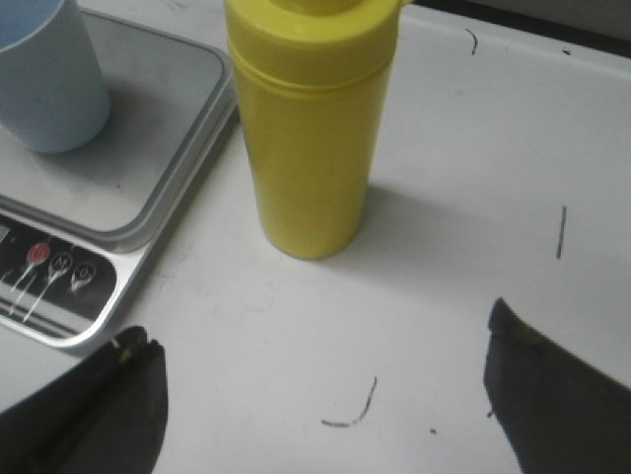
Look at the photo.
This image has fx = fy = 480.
How much reach is still needed along the approach axis to get level with the cup at (53,93), in millimetres? Roughly is fine.
Answer:
145 millimetres.
Is it a move to the right to line the TCP up with the cup at (53,93)? Answer yes or no.
Answer:
No.
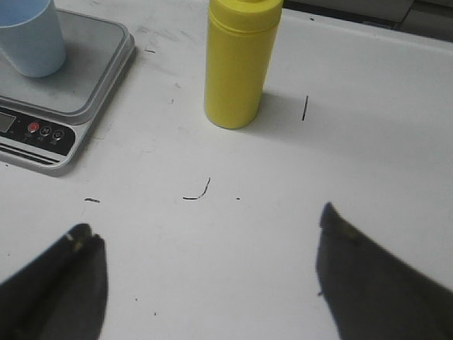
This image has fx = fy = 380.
How much reach is still needed along the approach axis to get level with the bottle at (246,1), in millimetres? Roughly is fine.
Answer:
224 millimetres.
Is it a move to the right to line the TCP up with the bottle? Answer yes or no.
Answer:
Yes.
